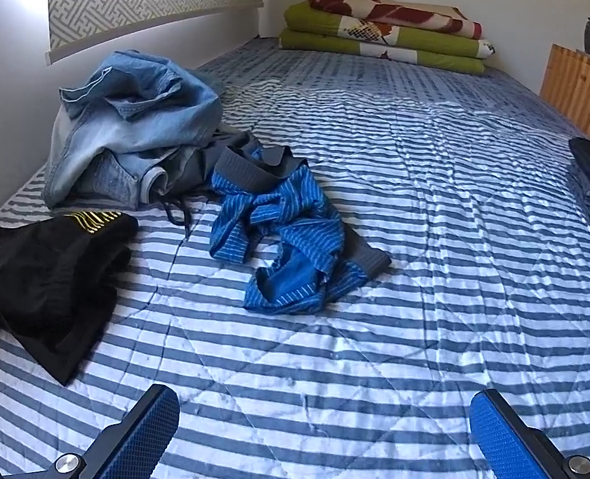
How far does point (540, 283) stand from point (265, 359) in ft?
1.00

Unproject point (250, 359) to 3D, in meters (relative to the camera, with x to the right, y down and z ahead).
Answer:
(-0.036, 0.094, 0.264)

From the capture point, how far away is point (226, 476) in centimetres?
19.1

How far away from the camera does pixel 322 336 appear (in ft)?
0.92

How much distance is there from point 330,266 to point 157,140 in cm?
26.5

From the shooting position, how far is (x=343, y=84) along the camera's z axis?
2.997 ft

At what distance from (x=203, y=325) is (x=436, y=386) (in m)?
0.20

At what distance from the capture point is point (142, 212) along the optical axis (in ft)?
1.40

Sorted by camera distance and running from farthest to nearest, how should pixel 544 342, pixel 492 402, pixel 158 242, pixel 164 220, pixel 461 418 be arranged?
1. pixel 164 220
2. pixel 158 242
3. pixel 544 342
4. pixel 461 418
5. pixel 492 402

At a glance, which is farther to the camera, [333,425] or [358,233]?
[358,233]

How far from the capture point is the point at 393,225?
1.299 feet

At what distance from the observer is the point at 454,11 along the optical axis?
4.438ft

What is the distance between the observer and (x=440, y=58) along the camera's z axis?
4.042 feet

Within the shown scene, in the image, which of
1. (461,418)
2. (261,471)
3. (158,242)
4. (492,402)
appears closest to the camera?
(492,402)

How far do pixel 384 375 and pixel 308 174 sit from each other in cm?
23.6

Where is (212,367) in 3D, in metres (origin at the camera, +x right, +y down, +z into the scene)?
(-0.066, 0.098, 0.258)

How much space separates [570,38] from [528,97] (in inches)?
33.11

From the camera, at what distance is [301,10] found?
124.9 centimetres

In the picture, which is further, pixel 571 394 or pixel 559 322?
pixel 559 322

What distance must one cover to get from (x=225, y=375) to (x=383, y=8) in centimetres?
146.5

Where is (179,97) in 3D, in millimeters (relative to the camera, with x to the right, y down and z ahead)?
(-164, -202, 448)

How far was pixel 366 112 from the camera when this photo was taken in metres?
0.68
